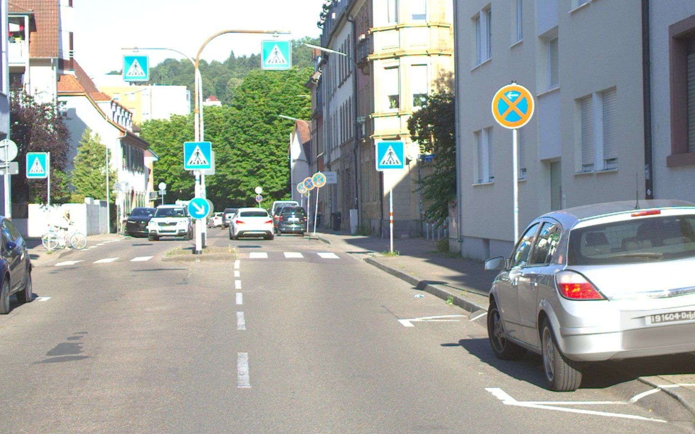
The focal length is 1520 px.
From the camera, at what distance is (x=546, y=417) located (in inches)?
434

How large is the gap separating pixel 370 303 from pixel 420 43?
36.0 metres

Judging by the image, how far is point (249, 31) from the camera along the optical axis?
41.3 m

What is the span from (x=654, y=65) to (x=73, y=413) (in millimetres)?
12961

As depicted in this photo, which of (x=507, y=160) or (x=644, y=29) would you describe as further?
(x=507, y=160)

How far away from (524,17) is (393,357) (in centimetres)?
1735

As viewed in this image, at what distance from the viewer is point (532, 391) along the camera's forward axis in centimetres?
1258

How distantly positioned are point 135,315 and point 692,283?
36.3ft

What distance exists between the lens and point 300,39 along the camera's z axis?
136ft

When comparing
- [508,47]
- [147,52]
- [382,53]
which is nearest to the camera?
[508,47]

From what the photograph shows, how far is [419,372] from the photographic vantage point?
1389cm

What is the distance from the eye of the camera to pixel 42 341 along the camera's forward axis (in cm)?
1769

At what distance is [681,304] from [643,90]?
1117cm

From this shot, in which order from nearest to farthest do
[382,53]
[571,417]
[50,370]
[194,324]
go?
[571,417] → [50,370] → [194,324] → [382,53]

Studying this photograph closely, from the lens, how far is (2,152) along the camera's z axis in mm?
46575

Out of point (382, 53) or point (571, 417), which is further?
point (382, 53)

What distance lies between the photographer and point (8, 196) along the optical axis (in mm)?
47017

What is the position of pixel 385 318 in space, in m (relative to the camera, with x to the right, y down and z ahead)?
(0.51, 1.37, 20.49)

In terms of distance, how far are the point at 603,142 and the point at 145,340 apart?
1073 cm

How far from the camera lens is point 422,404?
1167cm

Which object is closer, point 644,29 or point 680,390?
point 680,390

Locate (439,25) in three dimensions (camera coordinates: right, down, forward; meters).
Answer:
(3.58, -7.37, 58.63)

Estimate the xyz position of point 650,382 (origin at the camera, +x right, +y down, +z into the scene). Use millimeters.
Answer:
(2440, 1321, 12219)
